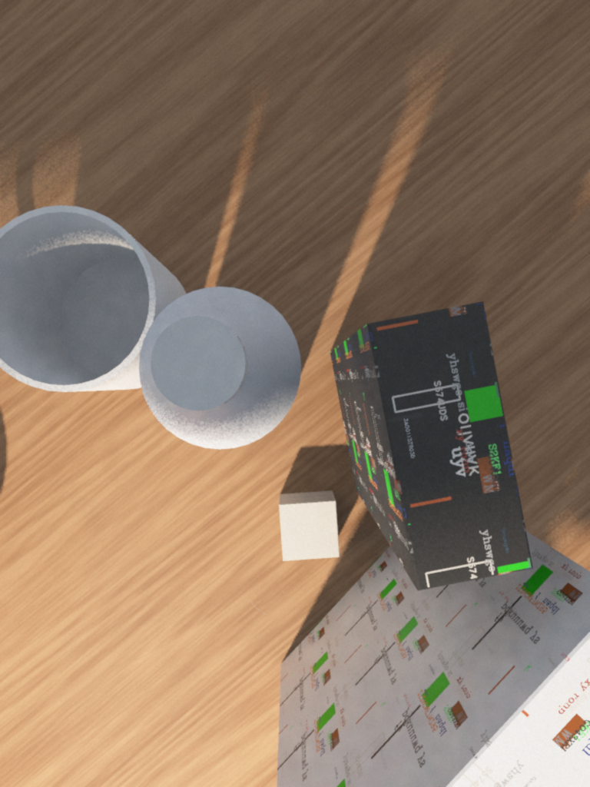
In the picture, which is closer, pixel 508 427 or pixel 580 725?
pixel 580 725

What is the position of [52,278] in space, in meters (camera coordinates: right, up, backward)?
(-0.142, 0.067, -0.359)

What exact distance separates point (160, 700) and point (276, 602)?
0.326ft

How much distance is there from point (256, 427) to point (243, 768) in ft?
0.91

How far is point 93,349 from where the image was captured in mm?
389

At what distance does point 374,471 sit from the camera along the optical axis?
0.874ft

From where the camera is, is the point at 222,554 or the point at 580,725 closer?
the point at 580,725

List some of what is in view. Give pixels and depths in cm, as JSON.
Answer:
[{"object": "box", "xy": [433, 444], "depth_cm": 20.3}, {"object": "bottle", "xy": [219, 367], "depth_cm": 19.4}]

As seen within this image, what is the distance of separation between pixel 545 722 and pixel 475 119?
0.35 m

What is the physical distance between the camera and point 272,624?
0.40 metres

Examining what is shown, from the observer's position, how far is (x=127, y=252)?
0.37m

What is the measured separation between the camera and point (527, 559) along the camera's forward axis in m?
0.20

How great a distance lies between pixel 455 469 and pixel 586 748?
3.61 inches

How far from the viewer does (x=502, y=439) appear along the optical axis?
203mm

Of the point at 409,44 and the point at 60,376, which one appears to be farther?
the point at 409,44

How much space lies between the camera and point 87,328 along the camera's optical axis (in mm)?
389

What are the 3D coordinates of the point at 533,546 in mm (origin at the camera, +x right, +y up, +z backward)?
(98, -63, -251)

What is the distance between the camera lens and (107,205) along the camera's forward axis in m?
0.39
